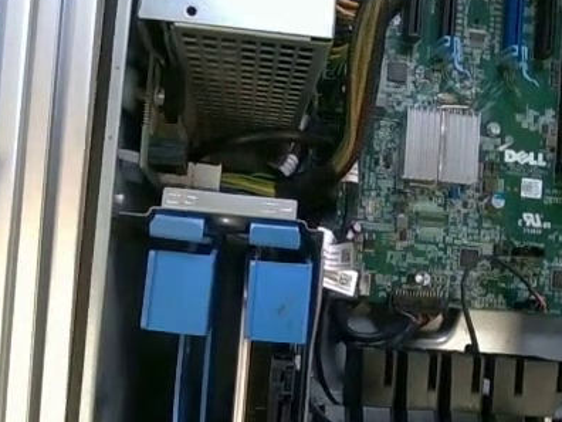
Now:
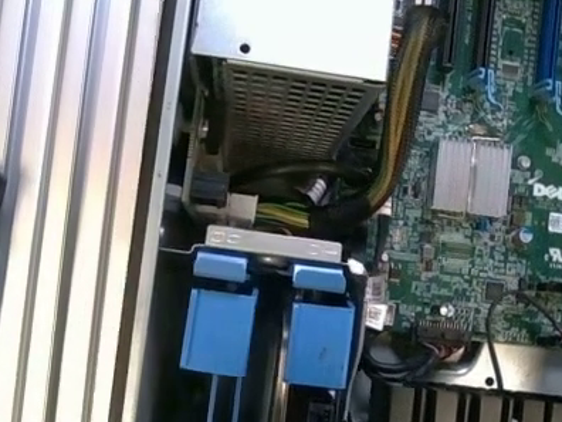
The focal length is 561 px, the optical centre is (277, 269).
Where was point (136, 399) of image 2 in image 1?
[96, 357]
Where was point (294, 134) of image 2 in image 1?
[256, 103]
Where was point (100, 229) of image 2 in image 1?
[76, 213]
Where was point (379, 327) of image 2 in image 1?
[351, 294]
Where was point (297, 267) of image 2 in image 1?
[252, 225]
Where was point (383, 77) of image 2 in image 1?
[330, 34]
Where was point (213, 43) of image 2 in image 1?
[160, 6]
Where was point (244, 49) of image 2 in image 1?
[191, 11]
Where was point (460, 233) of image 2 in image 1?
[433, 202]
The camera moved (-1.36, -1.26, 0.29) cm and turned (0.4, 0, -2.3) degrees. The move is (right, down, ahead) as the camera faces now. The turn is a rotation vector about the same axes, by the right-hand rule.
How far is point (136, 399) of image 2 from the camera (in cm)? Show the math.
Match in image 1: (96, 357)
Lens distortion: small
Corrected for the turn = (96, 357) rotated by (-0.4, 0, 2.3) degrees = (92, 354)
Shift in y = 354 - 399 = -45 px
Pixels from centre = 354 - 269 = 85 px
Depth = (focal length · move down - pixels from centre · move ahead) / shift = (561 · (-1.26) - 85 · 0.29) / (-45) = (-706.86 - 24.65) / (-45) = -731.51 / (-45) = 16.3 cm
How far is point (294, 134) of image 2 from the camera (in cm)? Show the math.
Match in image 1: (256, 103)
Lens distortion: small
Corrected for the turn = (256, 103) rotated by (-0.4, 0, 2.3) degrees = (263, 107)
Shift in x = 263 - 294 = -31 px
Pixels from centre = 263 - 277 = -14 px
Depth = (focal length · move right - pixels from centre · move ahead) / shift = (561 · (-1.36) - (-14) · 0.29) / (-31) = (-762.96 - (-4.06)) / (-31) = -758.9 / (-31) = 24.5 cm
